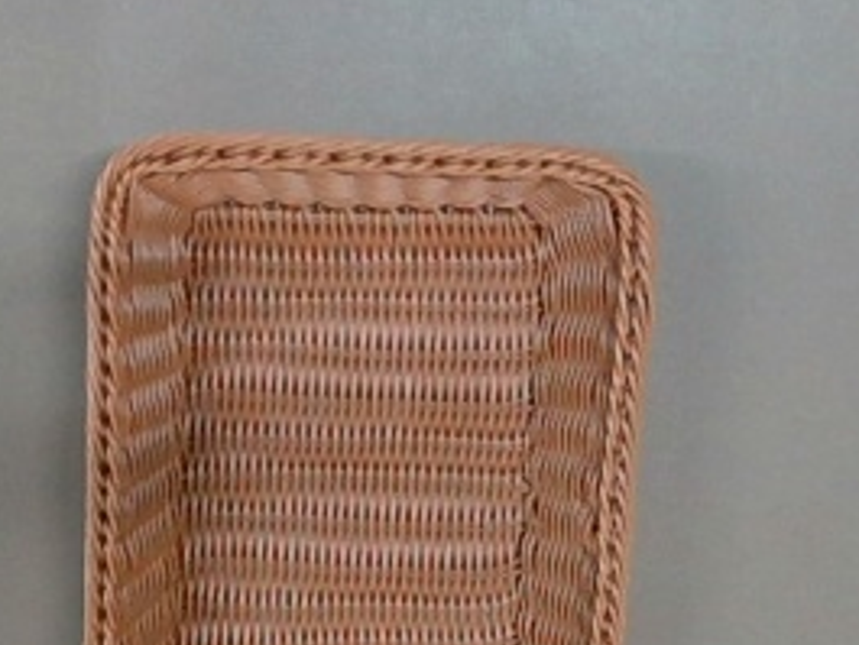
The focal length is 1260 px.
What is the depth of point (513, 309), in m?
0.597
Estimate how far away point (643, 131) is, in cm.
58.9
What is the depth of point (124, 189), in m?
0.542
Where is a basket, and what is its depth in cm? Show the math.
Location: (364, 351)
Opposite edges: (90, 498), (631, 510)
Size in the image = √((631 - 90)² + (510 - 498)²) = 541 px
Actual size ≈ 24.0 cm
Depth = focal length × actual size / size in the image = 1260 × 24.0 / 541 = 55.9 cm
